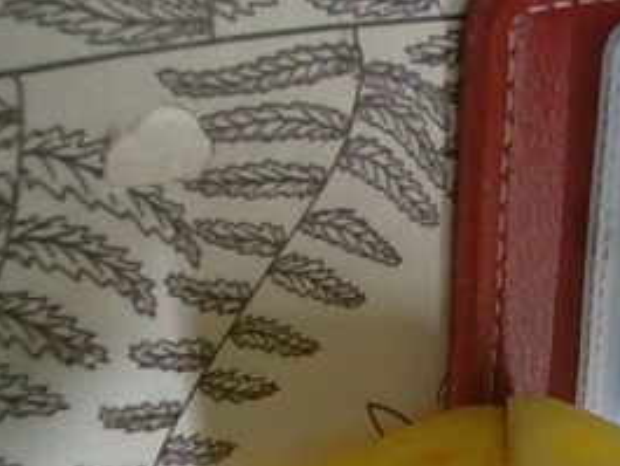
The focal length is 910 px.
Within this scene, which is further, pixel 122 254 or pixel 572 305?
pixel 572 305

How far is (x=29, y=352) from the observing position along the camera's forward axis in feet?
0.23

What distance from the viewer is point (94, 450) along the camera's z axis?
0.245 feet

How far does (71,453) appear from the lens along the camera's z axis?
74 millimetres

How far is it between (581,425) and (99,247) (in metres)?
0.04

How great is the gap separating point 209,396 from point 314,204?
0.02 meters

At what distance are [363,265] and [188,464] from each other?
0.02 metres

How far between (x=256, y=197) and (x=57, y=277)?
0.01m

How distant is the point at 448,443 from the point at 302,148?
2.9 centimetres

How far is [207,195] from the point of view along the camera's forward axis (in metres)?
0.07

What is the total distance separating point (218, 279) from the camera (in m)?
0.07

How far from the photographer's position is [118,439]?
7.5 cm

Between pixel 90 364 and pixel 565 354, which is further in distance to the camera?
pixel 565 354

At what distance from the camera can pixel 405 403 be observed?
9.0 centimetres

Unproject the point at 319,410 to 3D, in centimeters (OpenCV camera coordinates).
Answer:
(0.1, 1.6, 8.5)

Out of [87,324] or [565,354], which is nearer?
[87,324]

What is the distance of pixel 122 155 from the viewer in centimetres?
6.7

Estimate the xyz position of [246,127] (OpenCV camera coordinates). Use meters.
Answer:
(-0.005, -0.008, 0.071)

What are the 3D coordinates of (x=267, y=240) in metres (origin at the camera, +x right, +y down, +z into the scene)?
(-0.003, 0.000, 0.075)

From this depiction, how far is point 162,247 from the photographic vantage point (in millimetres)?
71
